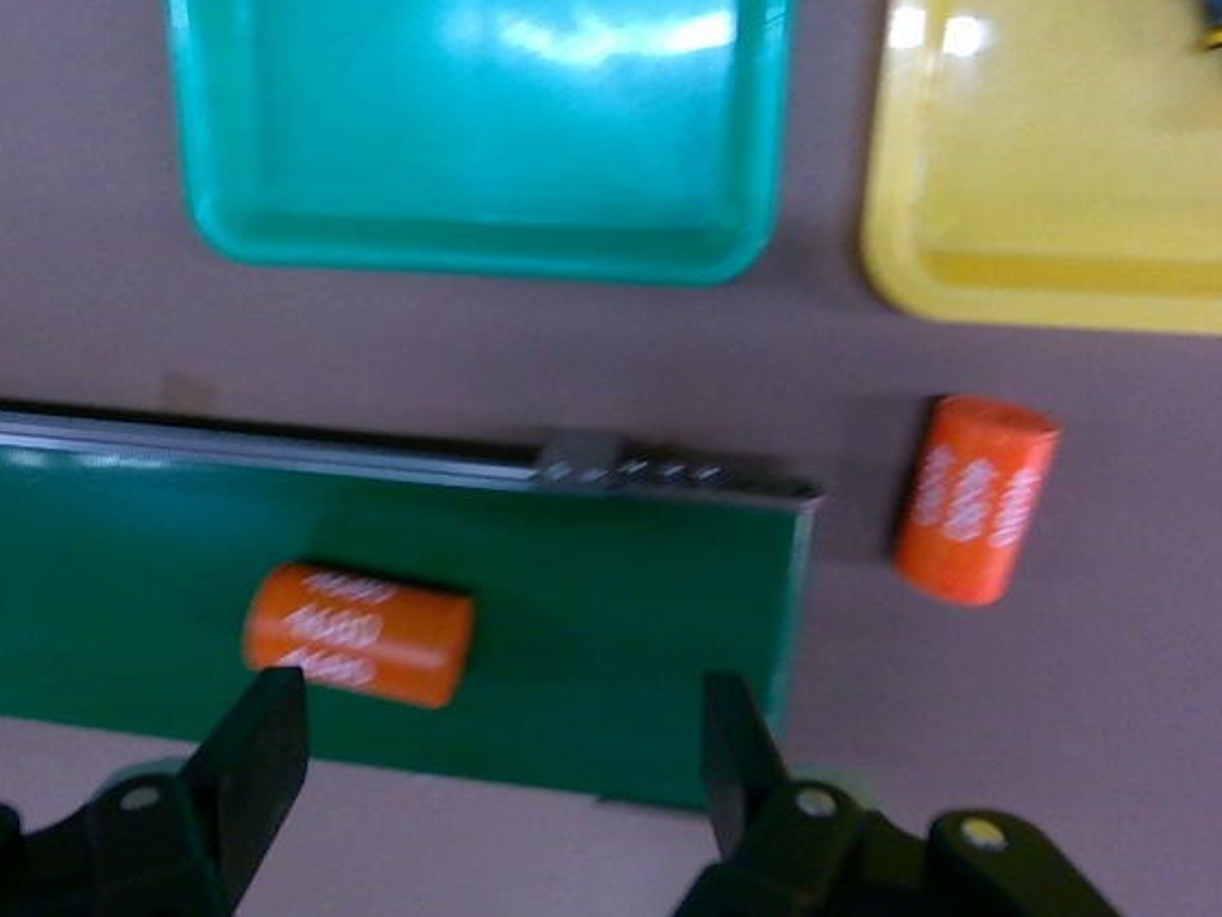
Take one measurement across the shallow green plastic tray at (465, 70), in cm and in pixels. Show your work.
Actual size ≈ 25.1 cm
Edge pixels: (175, 78), (783, 78)
Size in the image = 783 - 175 = 608 px
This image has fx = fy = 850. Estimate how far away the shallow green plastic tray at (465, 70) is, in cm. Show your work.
Distance from the camera = focal length · actual size / size in the image = 850 · 25.1 / 608 = 35.1 cm
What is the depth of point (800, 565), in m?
0.342
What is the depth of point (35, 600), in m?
0.388
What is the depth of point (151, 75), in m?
0.379
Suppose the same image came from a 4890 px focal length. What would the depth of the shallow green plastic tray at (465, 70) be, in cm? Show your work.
Distance from the camera = focal length · actual size / size in the image = 4890 · 25.1 / 608 = 201.9 cm
